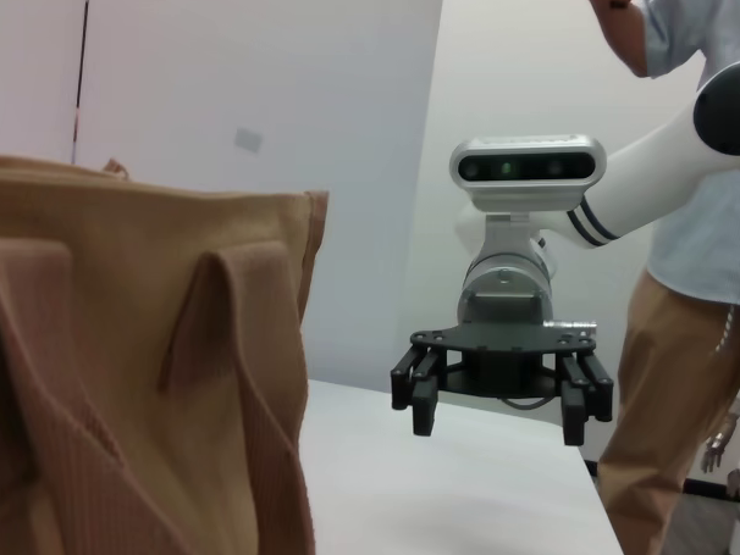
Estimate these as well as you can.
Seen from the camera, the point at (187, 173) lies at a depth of 0.936 m.
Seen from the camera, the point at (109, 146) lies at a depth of 0.924 m.
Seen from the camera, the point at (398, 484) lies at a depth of 0.650 m.
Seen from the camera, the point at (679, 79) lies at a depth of 2.029 m.
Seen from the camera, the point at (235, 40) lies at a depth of 0.900 m.
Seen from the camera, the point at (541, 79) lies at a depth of 2.025 m.
